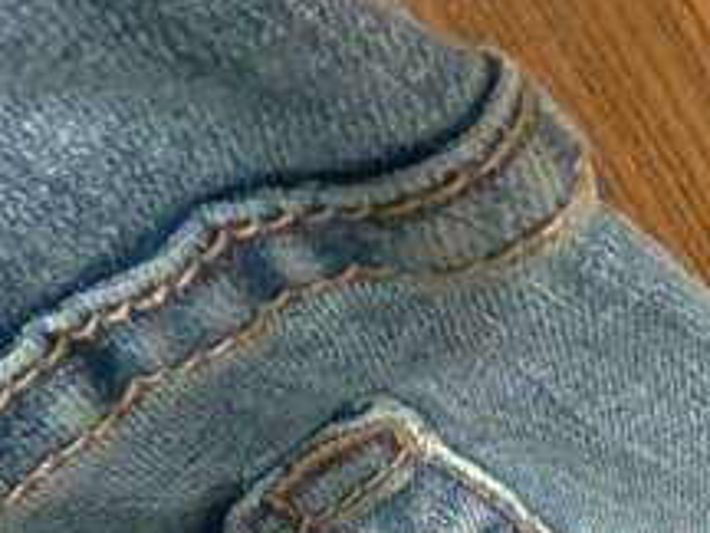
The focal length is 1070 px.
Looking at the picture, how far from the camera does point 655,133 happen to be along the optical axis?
15.2cm

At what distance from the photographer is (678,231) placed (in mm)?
156

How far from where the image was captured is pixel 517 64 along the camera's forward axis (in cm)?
14.1

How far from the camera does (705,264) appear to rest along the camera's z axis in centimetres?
15.8
